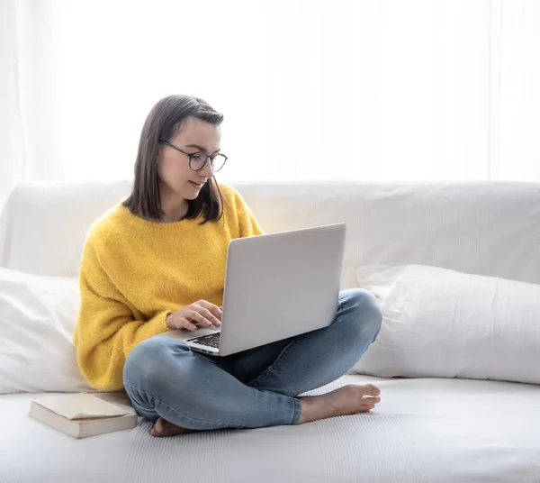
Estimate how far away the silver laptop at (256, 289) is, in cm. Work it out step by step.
Edge pixels: (185, 339), (334, 318)
Actual size ≈ 29.4 cm
Apparent size = √((334 - 185)² + (339 - 318)²) = 150 px
Focal length ≈ 750 px
Depth = focal length × actual size / apparent size = 750 × 29.4 / 150 = 147.0 cm
